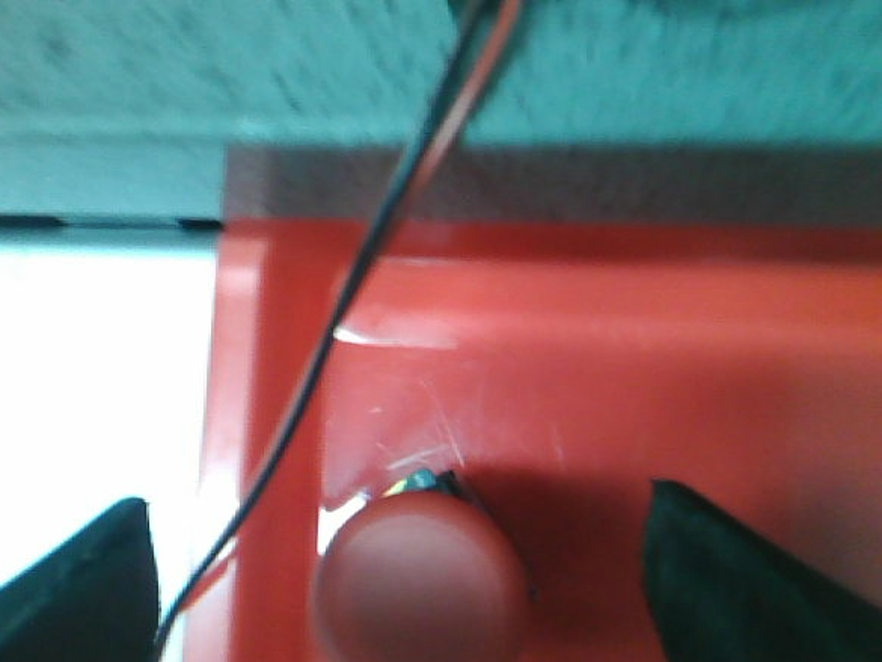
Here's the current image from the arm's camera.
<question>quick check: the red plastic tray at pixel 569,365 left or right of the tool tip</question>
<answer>right</answer>
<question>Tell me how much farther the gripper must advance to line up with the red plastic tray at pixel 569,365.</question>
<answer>I'd say 88 millimetres.</answer>
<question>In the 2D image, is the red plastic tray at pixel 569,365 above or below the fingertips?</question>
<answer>In the 2D image, the red plastic tray at pixel 569,365 is above the fingertips.</answer>
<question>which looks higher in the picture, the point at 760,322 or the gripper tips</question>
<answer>The point at 760,322 is higher in the picture.</answer>
